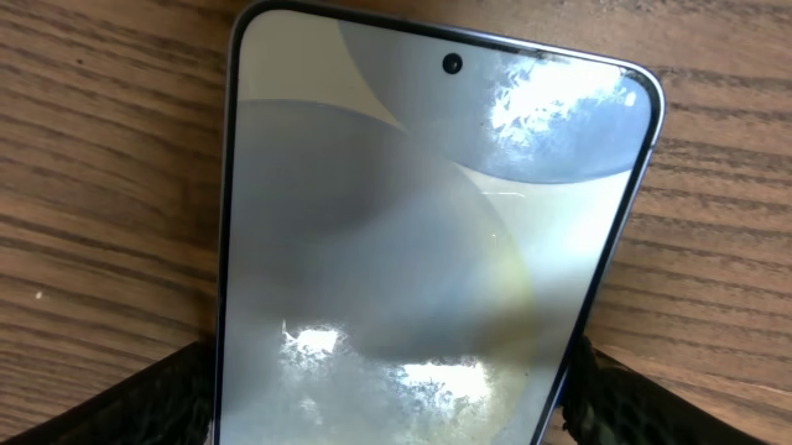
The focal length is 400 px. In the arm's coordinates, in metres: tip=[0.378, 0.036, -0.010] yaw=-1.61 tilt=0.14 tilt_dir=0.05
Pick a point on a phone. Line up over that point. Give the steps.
Phone: pixel (438, 146)
Spot straight below the gripper: (393, 365)
Error right in the image ~ 0.008 m
Error up in the image ~ 0.052 m
Image right, in the arm's axes = (cos(yaw), sin(yaw)) = (cos(-1.61), sin(-1.61)) = (-0.039, -0.999)
Image up, in the arm's axes = (-sin(yaw), cos(yaw)) = (0.999, -0.039)
Move = error right * image right + error up * image up = 0.008 * (-0.039, -0.999) + 0.052 * (0.999, -0.039) = (0.052, -0.010) m
Target = tip + move = (0.378, 0.036) + (0.052, -0.010) = (0.430, 0.026) m
Distance to move = sqrt(0.052**2 + (-0.010)**2) = 0.053 m
Lined up before the move (within 0.02 m)? 0.053 >= 0.02, so no
